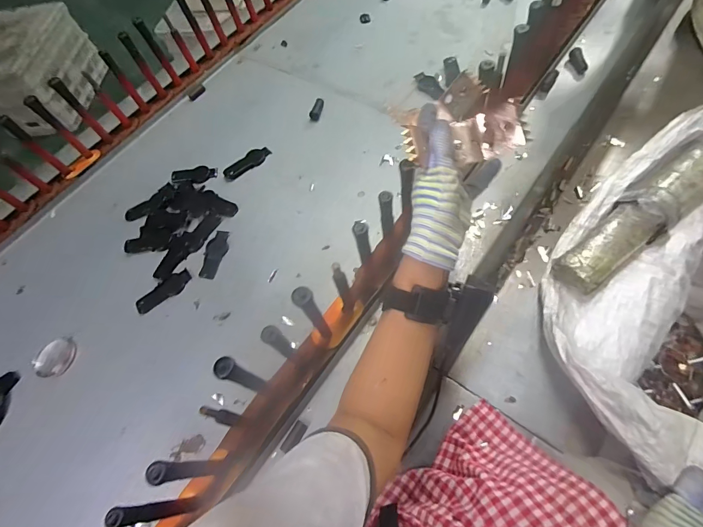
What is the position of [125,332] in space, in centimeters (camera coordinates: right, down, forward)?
(-36.5, 11.2, 60.4)

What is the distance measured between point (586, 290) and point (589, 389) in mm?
199

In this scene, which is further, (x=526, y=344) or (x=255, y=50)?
(x=255, y=50)

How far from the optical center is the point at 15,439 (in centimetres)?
55.4

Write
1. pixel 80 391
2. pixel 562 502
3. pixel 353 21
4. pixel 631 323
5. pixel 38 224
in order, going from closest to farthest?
pixel 562 502, pixel 80 391, pixel 631 323, pixel 38 224, pixel 353 21

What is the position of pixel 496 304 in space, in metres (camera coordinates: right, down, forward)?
(0.277, 0.078, 0.714)

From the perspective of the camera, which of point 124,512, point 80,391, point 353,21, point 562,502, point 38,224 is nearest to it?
point 124,512

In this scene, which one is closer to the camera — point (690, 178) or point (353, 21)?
point (690, 178)

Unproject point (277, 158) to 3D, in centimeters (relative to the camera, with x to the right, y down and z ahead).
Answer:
(-14.3, -20.3, 72.0)

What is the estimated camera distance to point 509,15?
79.4 centimetres

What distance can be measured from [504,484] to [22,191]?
1.055 metres

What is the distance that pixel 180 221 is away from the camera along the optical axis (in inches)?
26.73

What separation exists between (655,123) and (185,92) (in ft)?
3.509

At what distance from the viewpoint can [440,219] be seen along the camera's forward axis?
1.149ft

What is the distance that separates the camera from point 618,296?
0.671m

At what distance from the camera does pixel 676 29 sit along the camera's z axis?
97.1 centimetres

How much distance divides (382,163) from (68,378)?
625mm

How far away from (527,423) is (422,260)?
434 millimetres

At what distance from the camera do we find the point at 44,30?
2.068 metres

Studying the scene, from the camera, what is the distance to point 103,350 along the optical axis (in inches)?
23.61

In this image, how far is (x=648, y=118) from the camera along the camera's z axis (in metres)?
0.871

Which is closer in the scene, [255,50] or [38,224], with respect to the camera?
[38,224]

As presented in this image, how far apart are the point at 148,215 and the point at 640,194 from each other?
91.4 cm
